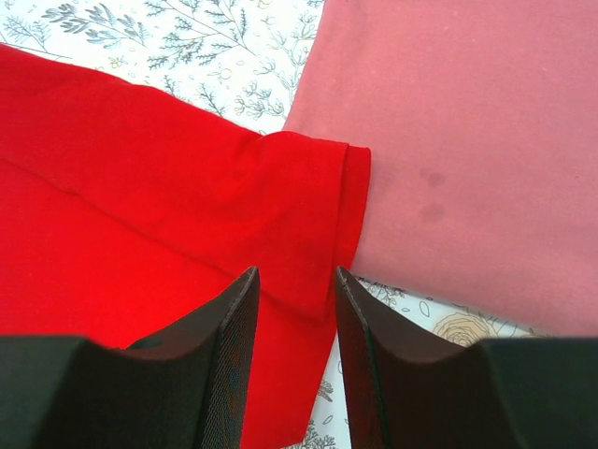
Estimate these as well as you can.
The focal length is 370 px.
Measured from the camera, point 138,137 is 10.5 inches away.
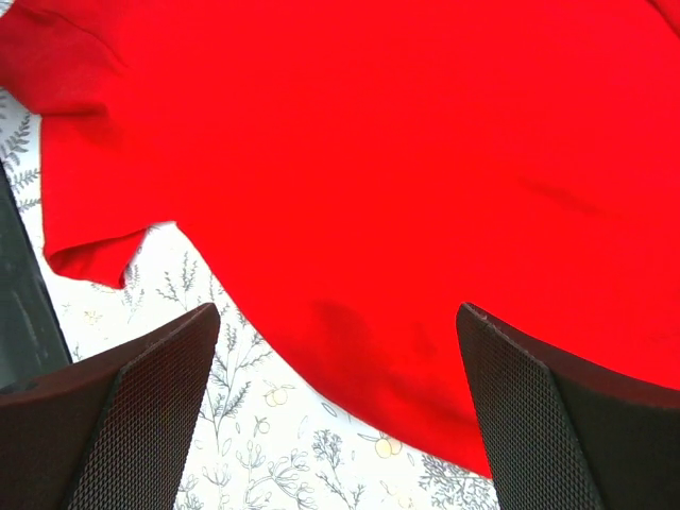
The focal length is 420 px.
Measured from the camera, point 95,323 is 10.2 inches away.
